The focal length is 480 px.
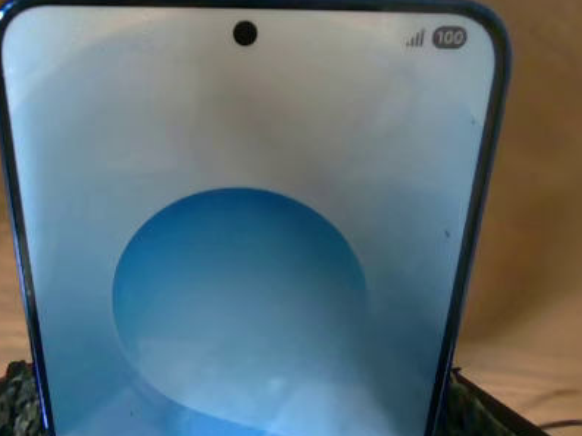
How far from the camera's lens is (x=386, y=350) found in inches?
3.48

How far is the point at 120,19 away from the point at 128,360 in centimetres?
5.8

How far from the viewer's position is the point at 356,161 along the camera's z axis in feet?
0.25

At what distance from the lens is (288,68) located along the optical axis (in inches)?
2.77

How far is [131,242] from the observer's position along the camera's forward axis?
0.08 m

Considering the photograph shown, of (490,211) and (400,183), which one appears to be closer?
(400,183)

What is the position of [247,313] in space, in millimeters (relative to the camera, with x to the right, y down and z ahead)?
(-8, 17, 84)

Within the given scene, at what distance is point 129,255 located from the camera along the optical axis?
0.08 m

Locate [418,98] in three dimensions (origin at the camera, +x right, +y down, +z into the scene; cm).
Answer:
(1.9, -1.8, 7.3)

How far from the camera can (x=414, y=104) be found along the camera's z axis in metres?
0.07

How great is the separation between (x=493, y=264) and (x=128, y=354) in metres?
0.23

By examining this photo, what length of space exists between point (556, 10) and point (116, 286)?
0.21m

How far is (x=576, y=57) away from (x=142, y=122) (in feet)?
0.74

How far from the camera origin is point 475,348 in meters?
0.30

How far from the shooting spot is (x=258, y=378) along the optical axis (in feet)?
0.29

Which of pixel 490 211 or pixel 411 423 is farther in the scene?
pixel 490 211

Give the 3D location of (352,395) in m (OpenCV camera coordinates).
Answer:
(0.011, 0.034, 0.091)

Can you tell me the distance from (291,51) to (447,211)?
1.40 inches

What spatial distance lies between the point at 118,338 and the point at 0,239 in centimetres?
8.1

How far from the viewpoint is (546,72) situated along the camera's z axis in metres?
0.22

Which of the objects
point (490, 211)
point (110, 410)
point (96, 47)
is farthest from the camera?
point (490, 211)

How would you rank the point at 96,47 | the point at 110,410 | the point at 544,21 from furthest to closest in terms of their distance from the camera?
the point at 544,21 > the point at 110,410 > the point at 96,47

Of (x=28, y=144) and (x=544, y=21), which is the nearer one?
(x=28, y=144)
